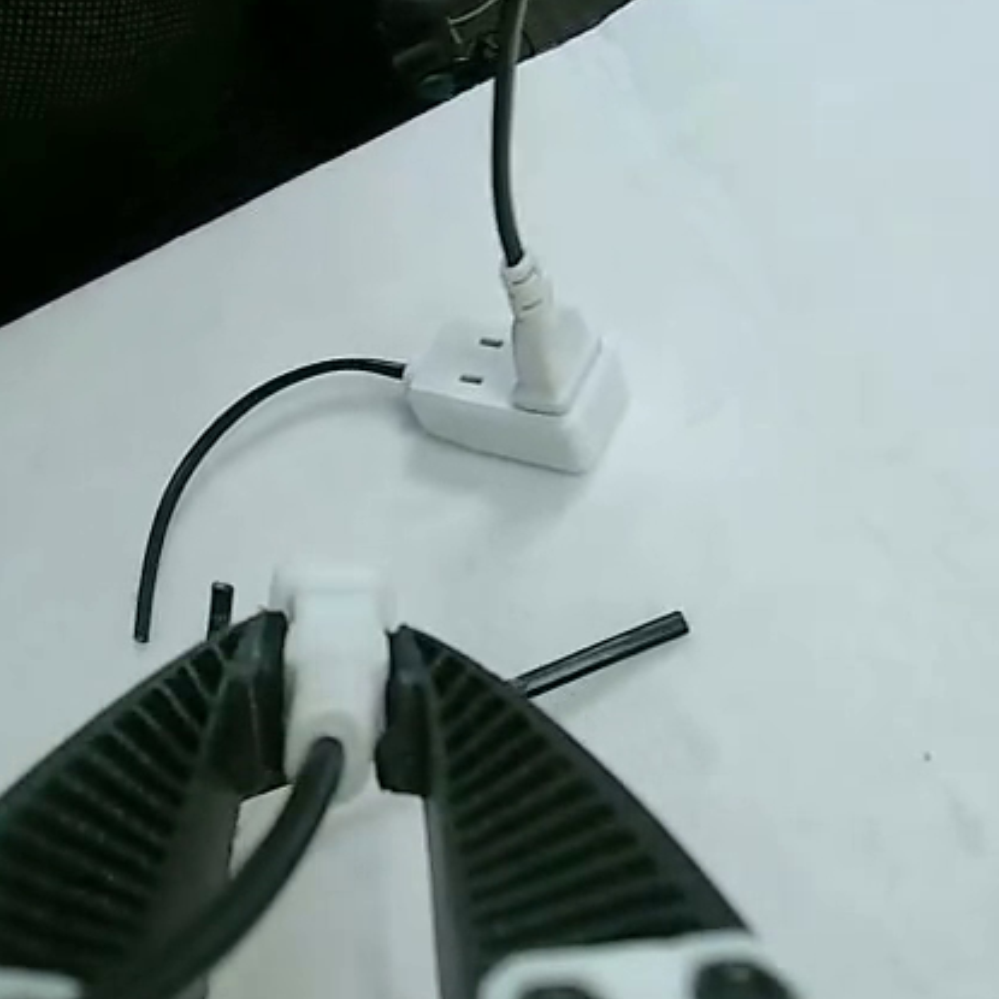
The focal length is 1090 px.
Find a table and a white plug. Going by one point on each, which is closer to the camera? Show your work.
Table: pixel (884, 725), depth ≈ 20.5 cm
White plug: pixel (333, 610), depth ≈ 14.2 cm
Depths: 14.2 < 20.5
Closer to the camera: white plug
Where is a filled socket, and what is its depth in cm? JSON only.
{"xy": [511, 417], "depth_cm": 25.6}
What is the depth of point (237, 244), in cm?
36.9
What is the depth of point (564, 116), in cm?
33.1
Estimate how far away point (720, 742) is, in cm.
21.6
